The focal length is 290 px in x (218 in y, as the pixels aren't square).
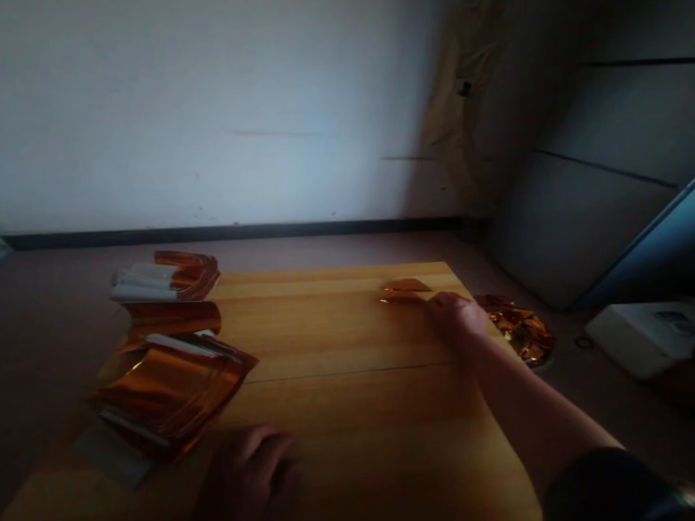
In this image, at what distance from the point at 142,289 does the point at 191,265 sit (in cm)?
9.3

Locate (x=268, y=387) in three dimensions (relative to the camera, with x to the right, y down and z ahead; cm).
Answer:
(-10.5, 22.6, 41.4)

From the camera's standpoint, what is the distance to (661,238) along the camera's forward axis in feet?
2.91

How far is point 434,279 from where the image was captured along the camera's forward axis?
0.62 metres

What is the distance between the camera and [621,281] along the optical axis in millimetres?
1043

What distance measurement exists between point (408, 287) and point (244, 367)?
0.34 meters

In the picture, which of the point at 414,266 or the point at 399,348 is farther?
the point at 414,266

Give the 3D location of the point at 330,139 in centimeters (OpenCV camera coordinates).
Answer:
(-7.5, -73.4, 129.8)

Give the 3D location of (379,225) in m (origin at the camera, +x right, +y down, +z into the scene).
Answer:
(0.205, -0.291, 1.811)

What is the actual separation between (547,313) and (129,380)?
1381 mm

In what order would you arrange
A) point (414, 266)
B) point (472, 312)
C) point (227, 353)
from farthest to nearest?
point (414, 266), point (472, 312), point (227, 353)

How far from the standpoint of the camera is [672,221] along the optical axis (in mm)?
836

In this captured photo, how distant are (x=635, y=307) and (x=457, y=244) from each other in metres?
0.79

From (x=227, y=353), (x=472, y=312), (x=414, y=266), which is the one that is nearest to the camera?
(x=227, y=353)

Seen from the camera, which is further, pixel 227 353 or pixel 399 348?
pixel 399 348

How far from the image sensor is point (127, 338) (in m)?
0.49

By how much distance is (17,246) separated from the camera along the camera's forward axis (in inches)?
65.80

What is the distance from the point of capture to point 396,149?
4.538 feet

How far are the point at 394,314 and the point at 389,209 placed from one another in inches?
50.94

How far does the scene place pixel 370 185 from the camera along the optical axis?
5.079 feet

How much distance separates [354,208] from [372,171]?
0.30m

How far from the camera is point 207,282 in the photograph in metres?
0.56
